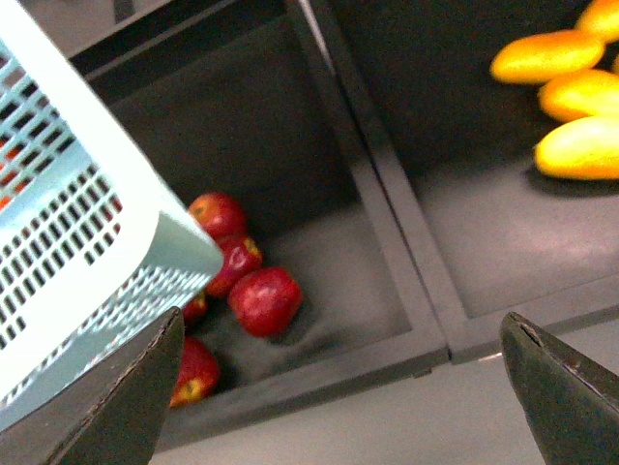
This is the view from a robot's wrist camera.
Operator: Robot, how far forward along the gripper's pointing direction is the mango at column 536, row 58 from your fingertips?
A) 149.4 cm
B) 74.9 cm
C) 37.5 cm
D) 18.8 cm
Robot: C
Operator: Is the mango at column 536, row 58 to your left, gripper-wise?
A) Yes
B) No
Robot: B
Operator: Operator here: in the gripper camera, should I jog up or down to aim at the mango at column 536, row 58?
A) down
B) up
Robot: B
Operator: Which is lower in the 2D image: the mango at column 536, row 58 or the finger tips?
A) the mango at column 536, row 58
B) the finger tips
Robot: B
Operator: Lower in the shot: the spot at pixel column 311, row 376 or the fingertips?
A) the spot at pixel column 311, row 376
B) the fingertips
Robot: A
